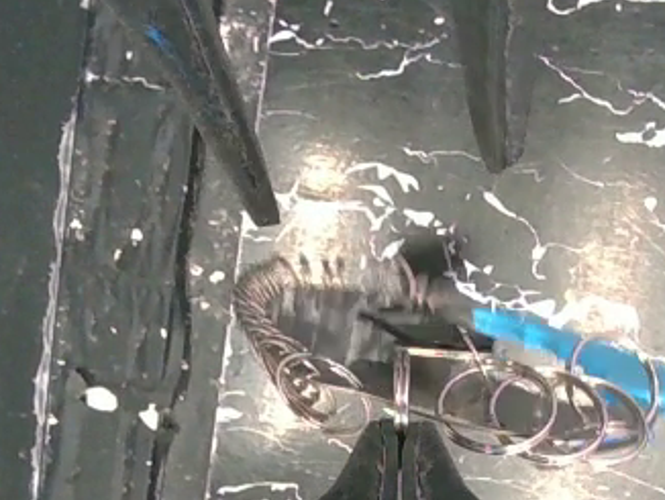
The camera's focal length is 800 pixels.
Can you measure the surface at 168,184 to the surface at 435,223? 14.0 cm.
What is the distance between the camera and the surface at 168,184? 42.9 cm.
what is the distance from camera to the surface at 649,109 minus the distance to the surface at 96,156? -6.0 cm.
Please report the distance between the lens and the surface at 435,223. 39.6 cm.
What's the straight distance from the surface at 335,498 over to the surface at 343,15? 33.5 cm.
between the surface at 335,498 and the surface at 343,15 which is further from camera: The surface at 343,15.
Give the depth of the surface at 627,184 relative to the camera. 37.6 cm.
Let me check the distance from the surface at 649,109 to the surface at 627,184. 3.6 cm.
